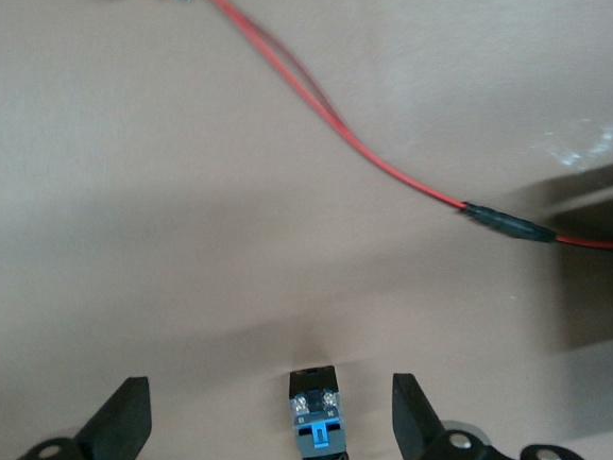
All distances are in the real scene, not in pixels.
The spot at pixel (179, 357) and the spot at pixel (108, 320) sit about 0.049 m from each other.
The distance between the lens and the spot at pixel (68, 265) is 0.243 m.
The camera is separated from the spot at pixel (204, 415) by 0.272 m.
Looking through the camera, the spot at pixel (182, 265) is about 0.246 m away.
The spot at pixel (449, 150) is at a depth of 0.238 m.
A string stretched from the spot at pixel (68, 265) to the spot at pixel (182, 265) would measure 0.068 m.
